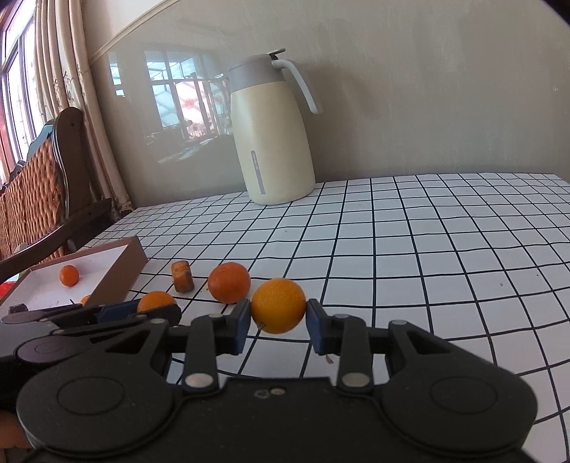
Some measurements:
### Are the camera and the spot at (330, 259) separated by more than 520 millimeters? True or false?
false

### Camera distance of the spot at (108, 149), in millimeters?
About 672 millimeters.

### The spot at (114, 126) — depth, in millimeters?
Roughly 656 millimeters from the viewpoint.

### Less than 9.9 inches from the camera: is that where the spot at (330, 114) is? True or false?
false

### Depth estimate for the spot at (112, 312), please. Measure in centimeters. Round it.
Approximately 19 centimeters.

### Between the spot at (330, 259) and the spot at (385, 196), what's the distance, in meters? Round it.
roughly 0.19 meters

